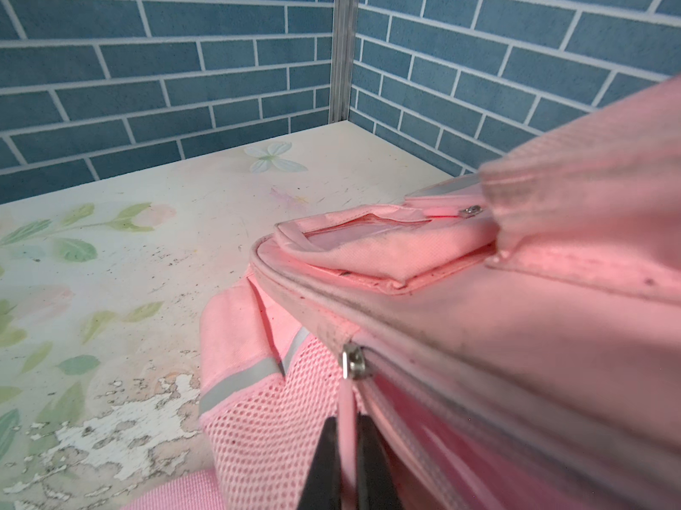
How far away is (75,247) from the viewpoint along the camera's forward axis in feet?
1.00

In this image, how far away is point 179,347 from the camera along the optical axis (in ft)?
0.77

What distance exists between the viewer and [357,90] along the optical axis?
626 mm

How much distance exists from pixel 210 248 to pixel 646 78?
1.642ft

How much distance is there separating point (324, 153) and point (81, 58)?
0.33 meters

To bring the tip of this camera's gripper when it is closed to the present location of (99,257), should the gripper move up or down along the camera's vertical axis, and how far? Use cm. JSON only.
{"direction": "up", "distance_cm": 5.1}

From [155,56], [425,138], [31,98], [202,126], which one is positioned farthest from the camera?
[425,138]

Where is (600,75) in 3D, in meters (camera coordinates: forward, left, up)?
(0.337, -0.302, 0.196)

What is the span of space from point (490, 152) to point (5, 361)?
0.59m

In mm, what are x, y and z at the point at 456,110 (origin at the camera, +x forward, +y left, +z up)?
(480, -193, 221)

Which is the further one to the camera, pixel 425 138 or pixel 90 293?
pixel 425 138

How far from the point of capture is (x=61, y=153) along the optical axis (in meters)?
0.40

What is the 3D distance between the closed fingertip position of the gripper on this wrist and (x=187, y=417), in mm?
160

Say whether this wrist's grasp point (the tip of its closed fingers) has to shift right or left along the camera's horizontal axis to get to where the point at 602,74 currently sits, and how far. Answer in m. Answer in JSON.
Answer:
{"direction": "right", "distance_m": 0.302}

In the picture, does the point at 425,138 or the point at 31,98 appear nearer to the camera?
the point at 31,98

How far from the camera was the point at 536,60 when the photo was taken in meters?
0.38

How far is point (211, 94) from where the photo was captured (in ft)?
1.60

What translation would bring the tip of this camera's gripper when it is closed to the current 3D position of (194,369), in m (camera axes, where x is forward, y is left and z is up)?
(0.131, 0.114, -0.030)

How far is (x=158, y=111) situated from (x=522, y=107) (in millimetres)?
535

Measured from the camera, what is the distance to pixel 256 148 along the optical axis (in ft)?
1.63

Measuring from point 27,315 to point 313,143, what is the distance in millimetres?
430

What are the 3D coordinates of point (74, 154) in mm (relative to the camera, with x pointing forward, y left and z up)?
(414, 371, 131)

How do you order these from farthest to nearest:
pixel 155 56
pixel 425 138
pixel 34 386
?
1. pixel 425 138
2. pixel 155 56
3. pixel 34 386

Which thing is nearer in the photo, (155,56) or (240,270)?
(240,270)

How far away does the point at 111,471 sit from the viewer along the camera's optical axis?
17.4 centimetres

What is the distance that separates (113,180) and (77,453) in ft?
1.09

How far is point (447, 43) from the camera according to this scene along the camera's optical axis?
0.45 metres
